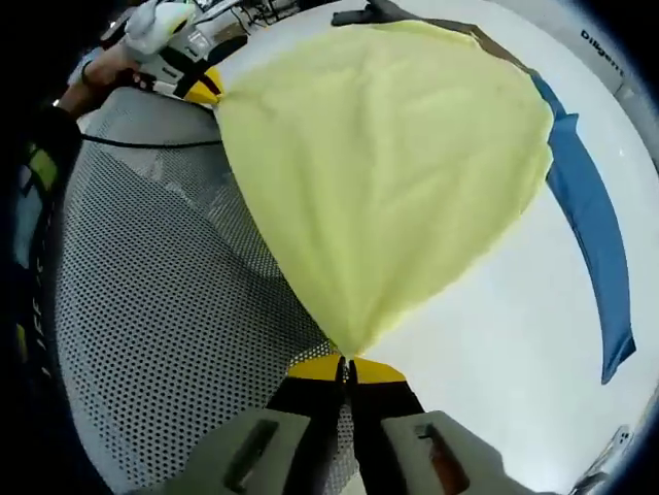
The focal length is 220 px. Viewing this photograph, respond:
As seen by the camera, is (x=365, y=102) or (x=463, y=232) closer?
(x=463, y=232)

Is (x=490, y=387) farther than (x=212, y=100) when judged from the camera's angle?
No

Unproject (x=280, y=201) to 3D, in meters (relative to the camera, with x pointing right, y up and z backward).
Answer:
(-0.047, 0.043, -0.157)

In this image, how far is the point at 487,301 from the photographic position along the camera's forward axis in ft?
0.398

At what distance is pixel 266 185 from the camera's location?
16.2cm

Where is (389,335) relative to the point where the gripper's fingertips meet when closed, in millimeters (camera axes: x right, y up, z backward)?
(19, 6, -2)

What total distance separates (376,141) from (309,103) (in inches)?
3.32

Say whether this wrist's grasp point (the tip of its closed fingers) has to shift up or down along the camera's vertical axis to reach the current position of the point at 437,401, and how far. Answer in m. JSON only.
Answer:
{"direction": "down", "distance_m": 0.044}

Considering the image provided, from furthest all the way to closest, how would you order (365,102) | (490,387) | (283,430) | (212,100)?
(212,100) → (365,102) → (490,387) → (283,430)

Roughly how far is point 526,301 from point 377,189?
0.139 meters

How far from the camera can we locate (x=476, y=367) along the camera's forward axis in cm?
11.6

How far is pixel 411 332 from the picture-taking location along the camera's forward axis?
12.8 cm

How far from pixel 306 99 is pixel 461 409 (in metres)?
0.298

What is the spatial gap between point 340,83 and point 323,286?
195mm

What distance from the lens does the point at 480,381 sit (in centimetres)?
11.3

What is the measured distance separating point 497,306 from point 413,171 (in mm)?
112

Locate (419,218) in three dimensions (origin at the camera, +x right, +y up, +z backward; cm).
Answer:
(5.1, 2.6, -13.5)

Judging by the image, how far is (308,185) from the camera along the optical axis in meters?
0.154

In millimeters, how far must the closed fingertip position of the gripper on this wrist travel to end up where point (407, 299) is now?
42

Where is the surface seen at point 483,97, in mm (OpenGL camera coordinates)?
(140, 160, -137)

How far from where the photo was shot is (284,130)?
0.168 m

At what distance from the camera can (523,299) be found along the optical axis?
115 mm

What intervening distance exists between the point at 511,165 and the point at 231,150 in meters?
0.258

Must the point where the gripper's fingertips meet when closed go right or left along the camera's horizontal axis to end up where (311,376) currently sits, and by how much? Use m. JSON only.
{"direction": "left", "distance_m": 0.025}

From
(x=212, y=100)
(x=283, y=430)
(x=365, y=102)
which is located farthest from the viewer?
(x=212, y=100)

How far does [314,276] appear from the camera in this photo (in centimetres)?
14.4
